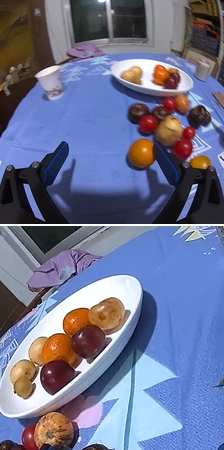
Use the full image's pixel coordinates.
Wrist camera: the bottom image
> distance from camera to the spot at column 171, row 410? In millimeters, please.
172 millimeters or so.
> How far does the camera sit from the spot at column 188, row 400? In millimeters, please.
Estimated at 162 millimeters.
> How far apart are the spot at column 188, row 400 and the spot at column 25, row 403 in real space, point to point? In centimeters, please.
Around 22.9 centimeters, point to point.
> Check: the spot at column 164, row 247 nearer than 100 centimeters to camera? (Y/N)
Y
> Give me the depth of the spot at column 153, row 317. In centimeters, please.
Somewhere near 27.9 centimeters.
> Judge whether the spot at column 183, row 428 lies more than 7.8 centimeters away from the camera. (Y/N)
Y
